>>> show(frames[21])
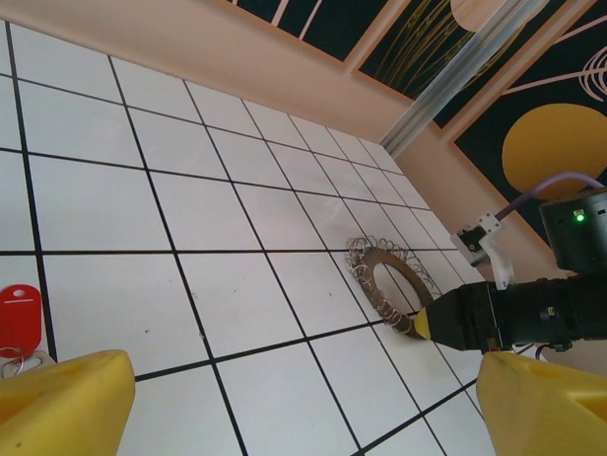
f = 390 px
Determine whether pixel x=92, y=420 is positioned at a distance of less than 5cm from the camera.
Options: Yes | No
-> No
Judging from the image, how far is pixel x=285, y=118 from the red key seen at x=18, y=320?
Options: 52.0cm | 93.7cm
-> 52.0cm
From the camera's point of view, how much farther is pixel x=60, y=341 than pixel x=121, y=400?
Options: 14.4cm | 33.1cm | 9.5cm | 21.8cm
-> 14.4cm
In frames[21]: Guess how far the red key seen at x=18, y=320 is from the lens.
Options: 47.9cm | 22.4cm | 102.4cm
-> 22.4cm
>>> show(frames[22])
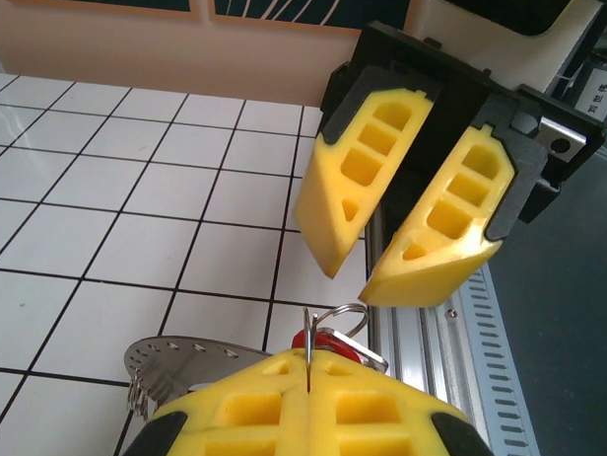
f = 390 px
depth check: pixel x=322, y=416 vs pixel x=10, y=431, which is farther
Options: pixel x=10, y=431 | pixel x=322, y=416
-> pixel x=10, y=431
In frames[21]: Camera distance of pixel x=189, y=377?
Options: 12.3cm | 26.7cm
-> 26.7cm
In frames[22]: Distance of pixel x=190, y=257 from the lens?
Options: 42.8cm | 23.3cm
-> 42.8cm
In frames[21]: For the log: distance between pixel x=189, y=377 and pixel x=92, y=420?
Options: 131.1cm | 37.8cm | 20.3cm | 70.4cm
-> 20.3cm
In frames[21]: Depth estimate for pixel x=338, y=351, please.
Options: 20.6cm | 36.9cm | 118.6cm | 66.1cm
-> 36.9cm
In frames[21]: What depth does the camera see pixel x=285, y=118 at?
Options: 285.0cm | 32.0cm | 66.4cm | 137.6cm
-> 66.4cm
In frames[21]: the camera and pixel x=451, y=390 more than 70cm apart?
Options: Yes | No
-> No
